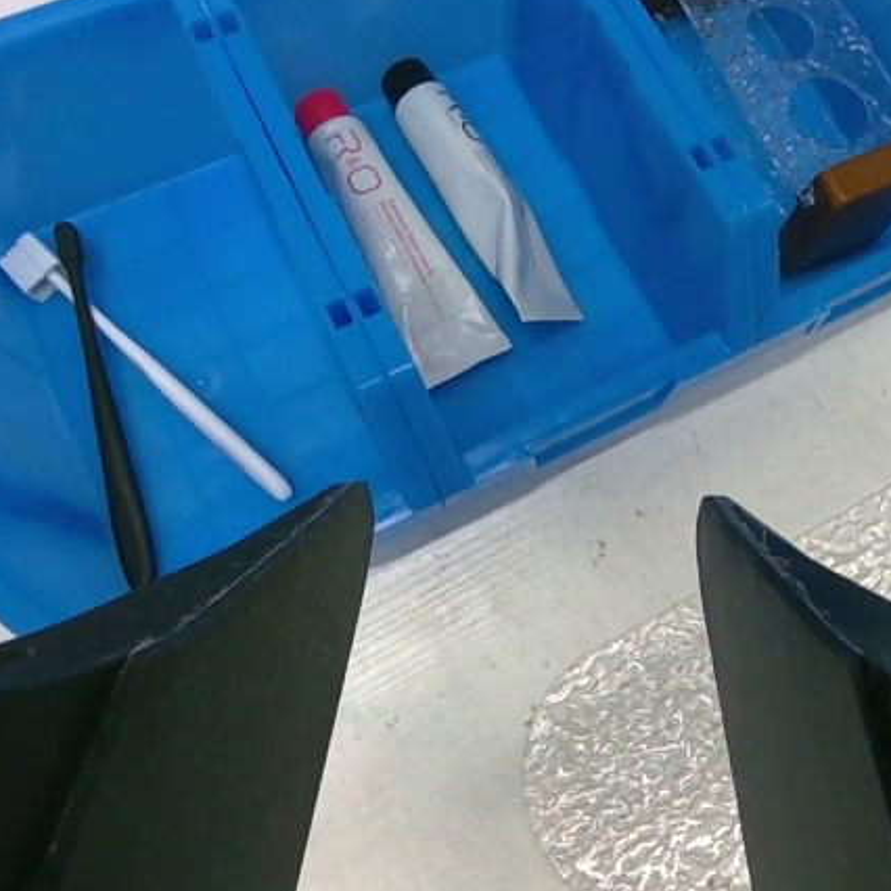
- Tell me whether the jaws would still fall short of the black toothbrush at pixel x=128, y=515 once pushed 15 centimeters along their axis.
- Nope
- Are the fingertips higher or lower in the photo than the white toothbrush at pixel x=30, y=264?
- Lower
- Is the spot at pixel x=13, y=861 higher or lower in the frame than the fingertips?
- Lower
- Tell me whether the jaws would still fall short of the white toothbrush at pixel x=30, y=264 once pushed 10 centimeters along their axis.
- Yep
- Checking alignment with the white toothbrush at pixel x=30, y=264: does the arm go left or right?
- Left
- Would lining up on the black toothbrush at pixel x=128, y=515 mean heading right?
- Nope
